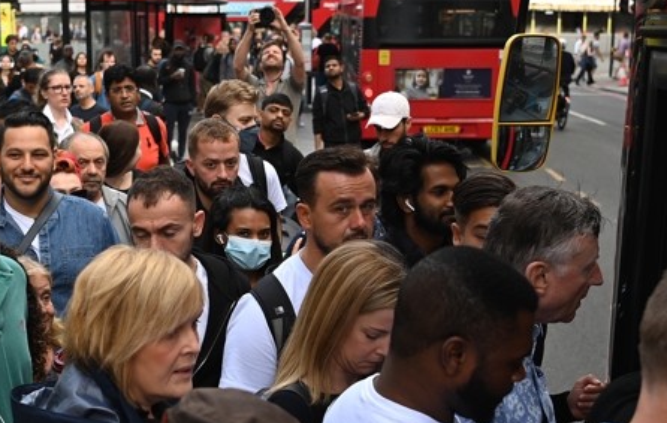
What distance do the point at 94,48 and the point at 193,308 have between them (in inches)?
1213

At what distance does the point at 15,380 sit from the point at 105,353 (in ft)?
3.34

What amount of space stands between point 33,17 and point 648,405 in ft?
226

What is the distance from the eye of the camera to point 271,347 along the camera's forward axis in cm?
361

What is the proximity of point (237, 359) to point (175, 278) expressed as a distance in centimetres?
102

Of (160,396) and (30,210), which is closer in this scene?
(160,396)

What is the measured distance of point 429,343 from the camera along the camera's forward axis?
2.30m

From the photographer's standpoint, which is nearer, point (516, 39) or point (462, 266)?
point (462, 266)

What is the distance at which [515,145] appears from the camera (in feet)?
14.5

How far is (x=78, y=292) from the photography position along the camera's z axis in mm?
2685

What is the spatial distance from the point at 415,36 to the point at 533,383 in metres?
15.5

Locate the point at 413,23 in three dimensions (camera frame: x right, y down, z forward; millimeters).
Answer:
(1303, -3103, 18164)

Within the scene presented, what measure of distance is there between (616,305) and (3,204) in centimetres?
315

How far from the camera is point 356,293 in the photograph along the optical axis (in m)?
2.91

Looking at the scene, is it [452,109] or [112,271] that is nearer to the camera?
[112,271]

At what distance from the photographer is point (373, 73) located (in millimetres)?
18264

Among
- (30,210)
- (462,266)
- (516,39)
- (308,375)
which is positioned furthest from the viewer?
(30,210)

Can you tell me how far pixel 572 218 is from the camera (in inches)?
133

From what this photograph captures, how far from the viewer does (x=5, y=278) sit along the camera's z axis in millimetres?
3582

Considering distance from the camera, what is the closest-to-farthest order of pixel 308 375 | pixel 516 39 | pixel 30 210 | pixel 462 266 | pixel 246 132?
pixel 462 266 < pixel 308 375 < pixel 516 39 < pixel 30 210 < pixel 246 132

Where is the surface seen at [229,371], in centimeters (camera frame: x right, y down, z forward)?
(-35, 54, 361)

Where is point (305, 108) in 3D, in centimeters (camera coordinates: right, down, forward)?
(-73, -261, 2766)

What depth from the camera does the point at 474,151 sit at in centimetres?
1989
